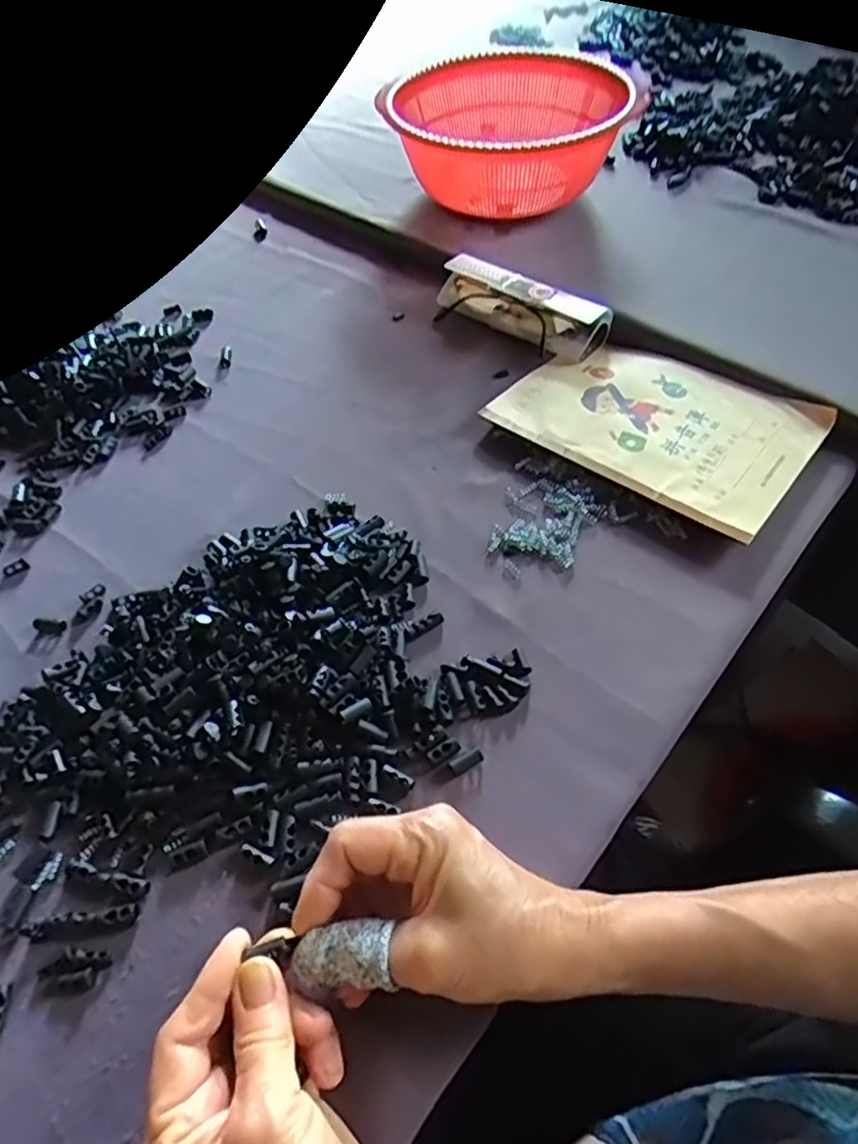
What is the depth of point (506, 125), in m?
0.630
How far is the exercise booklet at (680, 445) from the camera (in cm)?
48.0
